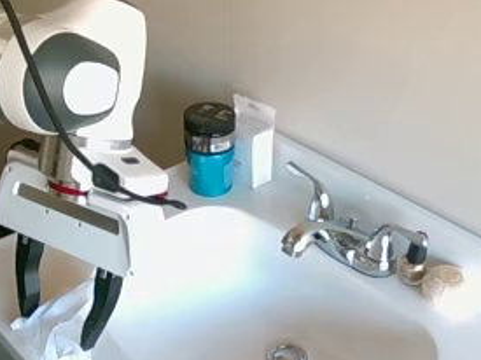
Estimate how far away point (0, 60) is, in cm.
54.7
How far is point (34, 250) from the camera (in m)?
0.73
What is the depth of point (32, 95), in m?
0.55
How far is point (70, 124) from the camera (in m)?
0.58
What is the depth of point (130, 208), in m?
0.64
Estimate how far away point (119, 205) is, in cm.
64.2
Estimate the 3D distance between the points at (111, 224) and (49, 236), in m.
0.08
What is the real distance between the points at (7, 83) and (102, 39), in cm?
10.0
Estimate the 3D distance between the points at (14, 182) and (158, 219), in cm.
17.1
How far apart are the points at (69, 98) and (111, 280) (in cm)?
19.9
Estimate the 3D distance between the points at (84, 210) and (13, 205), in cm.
9.9
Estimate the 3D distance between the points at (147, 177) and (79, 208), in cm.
8.3
